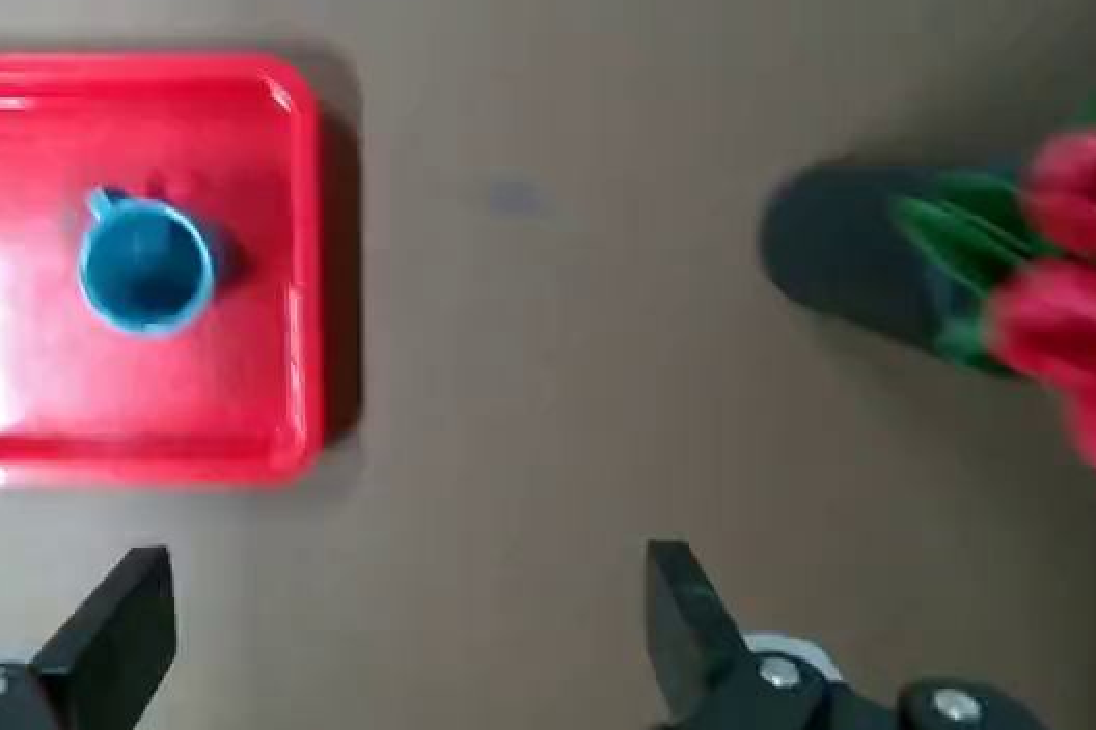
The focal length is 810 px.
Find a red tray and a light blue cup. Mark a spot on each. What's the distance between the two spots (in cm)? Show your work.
Red tray: at (23, 164), depth ≈ 51.1 cm
Light blue cup: at (146, 270), depth ≈ 50.7 cm
Gap across the image ≈ 10.5 cm
Depth gap = 51.1 - 50.7 = 0.4 cm
Total distance = √(gap across the image² + depth gap²) = √(10.5² + 0.4²) = 10.5 cm
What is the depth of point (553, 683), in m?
0.553
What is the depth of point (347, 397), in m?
0.530
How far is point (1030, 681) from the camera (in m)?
0.552
